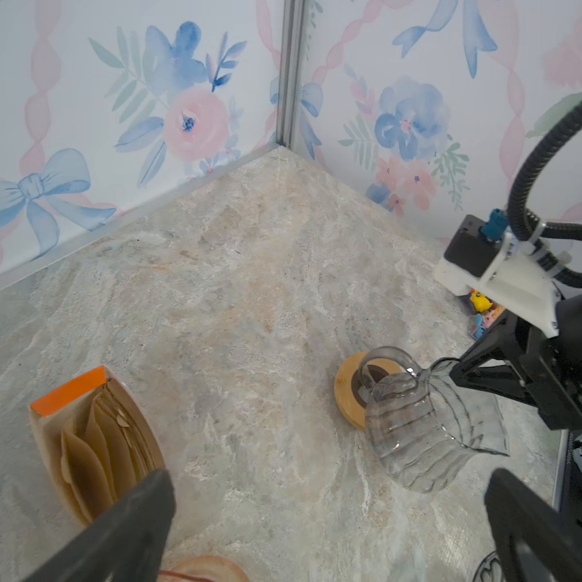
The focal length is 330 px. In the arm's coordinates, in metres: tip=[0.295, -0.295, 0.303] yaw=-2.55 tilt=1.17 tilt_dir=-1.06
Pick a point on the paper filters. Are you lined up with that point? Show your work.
Paper filters: pixel (97, 444)
Spot straight below the gripper: (274, 562)
Error right in the picture ≈ -0.153 m
Error up in the picture ≈ 0.065 m
Picture right, in the arm's axes = (cos(yaw), sin(yaw)) = (cos(-2.55), sin(-2.55)) = (-0.830, -0.558)
Picture up, in the arm's axes = (-sin(yaw), cos(yaw)) = (0.558, -0.830)
Move = error right × picture right + error up × picture up = -0.153 × (-0.830, -0.558) + 0.065 × (0.558, -0.830) = (0.163, 0.031) m
Target = tip + move = (0.295, -0.295) + (0.163, 0.031) = (0.458, -0.264) m
Distance to move = √(0.163² + 0.031²) = 0.166 m
Lined up (within 0.02 m)? 0.166 ≥ 0.02, so no
